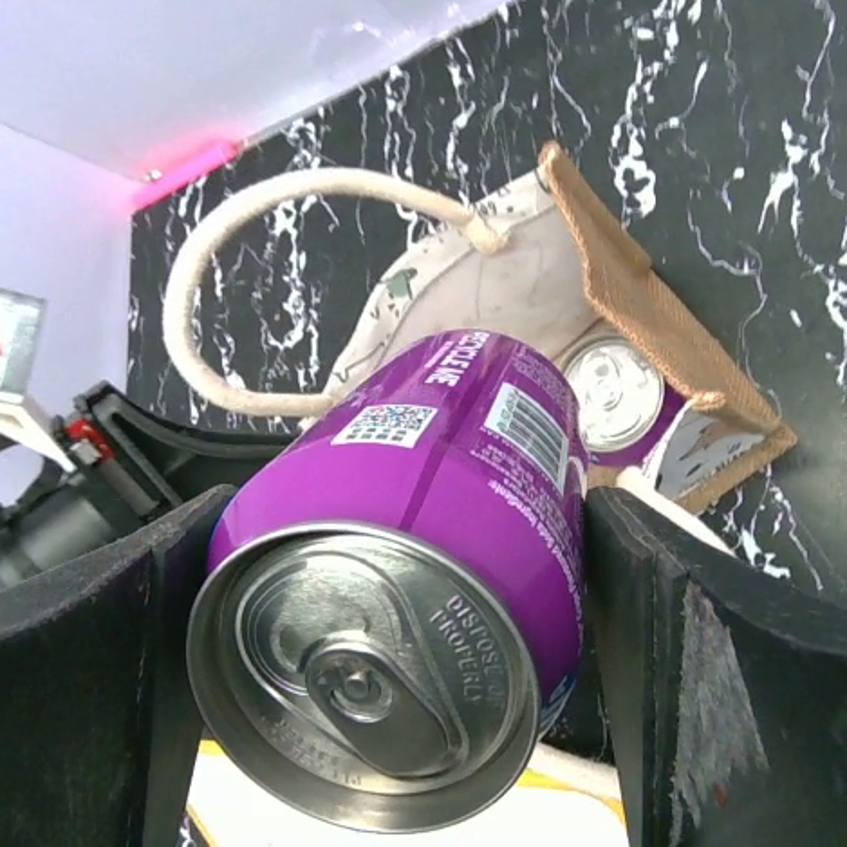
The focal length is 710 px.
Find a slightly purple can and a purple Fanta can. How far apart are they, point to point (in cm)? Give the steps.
Slightly purple can: pixel (456, 454), depth ≈ 11.0 cm
Purple Fanta can: pixel (387, 622), depth ≈ 10.2 cm
Gap in the image plane ≈ 2.6 cm
Depth gap = 11.0 - 10.2 = 0.8 cm
Straight-line distance = √(gap in the image plane² + depth gap²) = √(2.6² + 0.8²) = 2.7 cm
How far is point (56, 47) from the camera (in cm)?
59.3
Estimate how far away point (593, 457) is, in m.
0.321
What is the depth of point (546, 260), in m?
0.365
